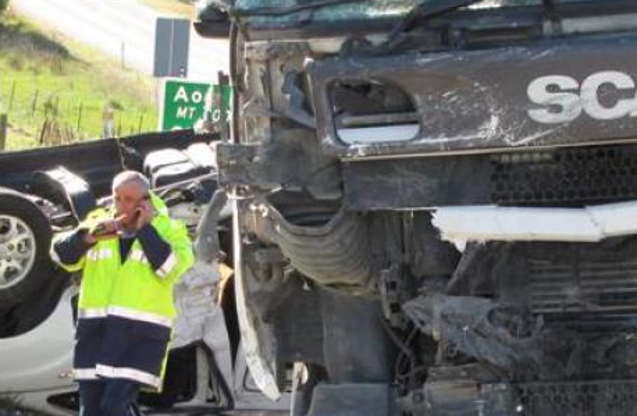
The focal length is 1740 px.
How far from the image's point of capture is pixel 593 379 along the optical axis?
4510mm

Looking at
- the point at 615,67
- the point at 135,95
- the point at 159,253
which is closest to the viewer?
the point at 615,67

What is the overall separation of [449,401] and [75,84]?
43164mm

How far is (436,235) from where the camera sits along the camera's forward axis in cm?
460

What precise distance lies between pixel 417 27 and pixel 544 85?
1.25ft

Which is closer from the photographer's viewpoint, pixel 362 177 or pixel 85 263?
pixel 362 177

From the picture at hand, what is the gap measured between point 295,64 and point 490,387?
987 millimetres

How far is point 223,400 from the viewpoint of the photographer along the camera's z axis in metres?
9.57

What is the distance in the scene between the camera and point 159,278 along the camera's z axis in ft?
27.2

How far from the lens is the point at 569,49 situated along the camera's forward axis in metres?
4.24

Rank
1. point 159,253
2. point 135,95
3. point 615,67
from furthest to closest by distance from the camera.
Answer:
point 135,95, point 159,253, point 615,67

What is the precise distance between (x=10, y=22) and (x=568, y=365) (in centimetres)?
6155

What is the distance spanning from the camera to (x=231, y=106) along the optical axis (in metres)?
5.16

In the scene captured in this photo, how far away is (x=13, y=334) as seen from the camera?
9588 mm

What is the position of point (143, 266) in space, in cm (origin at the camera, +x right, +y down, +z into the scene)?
(-83, 28, 826)

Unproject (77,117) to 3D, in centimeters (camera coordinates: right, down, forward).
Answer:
(-504, -189, 3632)

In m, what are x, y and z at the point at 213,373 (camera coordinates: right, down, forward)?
(-0.58, 0.91, 9.57)

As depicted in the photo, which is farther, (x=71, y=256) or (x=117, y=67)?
(x=117, y=67)

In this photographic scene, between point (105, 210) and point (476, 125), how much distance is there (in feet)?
15.3

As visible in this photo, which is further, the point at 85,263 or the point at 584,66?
the point at 85,263

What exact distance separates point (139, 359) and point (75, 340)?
0.53m

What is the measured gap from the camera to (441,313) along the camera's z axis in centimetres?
449

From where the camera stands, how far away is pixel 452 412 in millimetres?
4545
